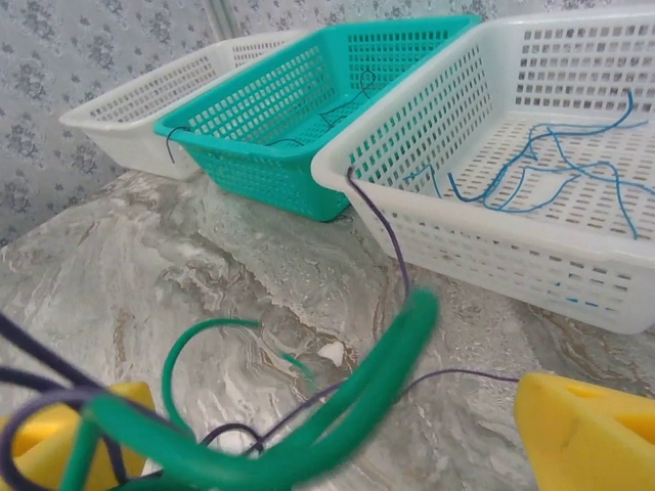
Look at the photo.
Input: distance from camera to the white basket at (567,258)?
Output: Looks like 7.4 inches.
Input: Which side of the fingers is the white basket at (567,258) on, and how far over?
Output: Close to 4.4 inches right.
